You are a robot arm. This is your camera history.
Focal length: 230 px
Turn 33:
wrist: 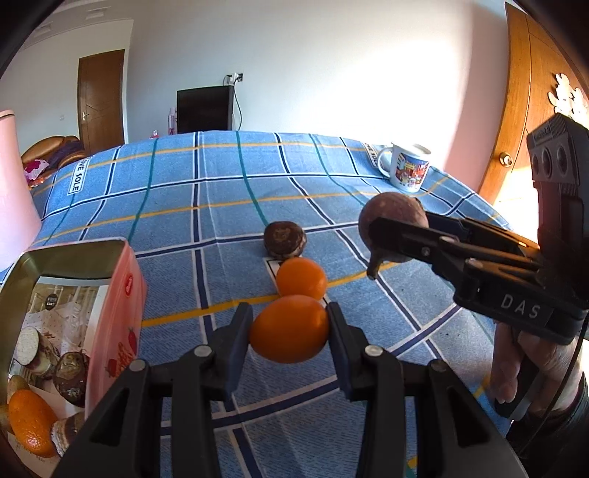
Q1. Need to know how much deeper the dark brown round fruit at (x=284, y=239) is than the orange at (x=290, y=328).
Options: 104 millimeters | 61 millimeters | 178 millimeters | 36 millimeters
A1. 104 millimeters

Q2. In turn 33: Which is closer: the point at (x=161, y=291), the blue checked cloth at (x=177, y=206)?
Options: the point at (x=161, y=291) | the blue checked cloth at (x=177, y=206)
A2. the point at (x=161, y=291)

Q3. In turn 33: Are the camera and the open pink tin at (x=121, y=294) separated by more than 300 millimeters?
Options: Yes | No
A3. No

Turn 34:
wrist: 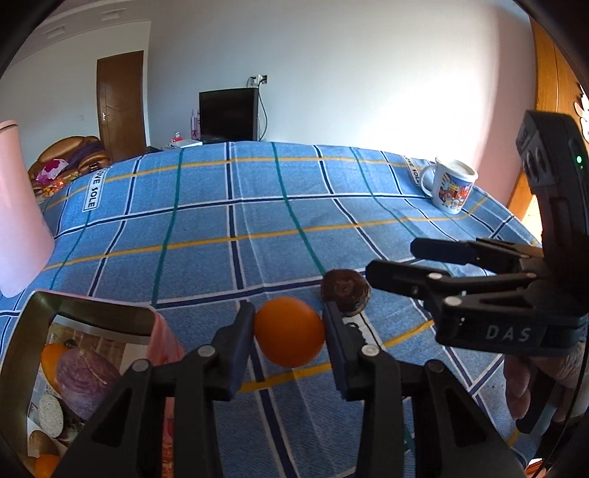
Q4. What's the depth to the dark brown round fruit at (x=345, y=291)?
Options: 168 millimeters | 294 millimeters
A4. 168 millimeters

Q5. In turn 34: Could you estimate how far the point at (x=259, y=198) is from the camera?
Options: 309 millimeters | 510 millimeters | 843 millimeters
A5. 309 millimeters

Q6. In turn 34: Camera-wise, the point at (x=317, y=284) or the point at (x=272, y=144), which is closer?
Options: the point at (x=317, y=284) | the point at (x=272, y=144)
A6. the point at (x=317, y=284)

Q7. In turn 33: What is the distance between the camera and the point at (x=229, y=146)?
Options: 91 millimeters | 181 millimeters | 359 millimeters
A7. 359 millimeters

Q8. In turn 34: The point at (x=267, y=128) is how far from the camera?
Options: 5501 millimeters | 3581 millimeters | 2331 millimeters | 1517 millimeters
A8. 1517 millimeters

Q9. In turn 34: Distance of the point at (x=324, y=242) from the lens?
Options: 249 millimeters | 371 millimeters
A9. 249 millimeters

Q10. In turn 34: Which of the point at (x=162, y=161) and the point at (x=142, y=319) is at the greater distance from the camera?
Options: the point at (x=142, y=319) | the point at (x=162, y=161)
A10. the point at (x=162, y=161)

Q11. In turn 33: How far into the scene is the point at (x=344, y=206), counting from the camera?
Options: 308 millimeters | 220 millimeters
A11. 308 millimeters

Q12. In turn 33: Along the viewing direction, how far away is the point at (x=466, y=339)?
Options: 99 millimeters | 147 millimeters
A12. 147 millimeters

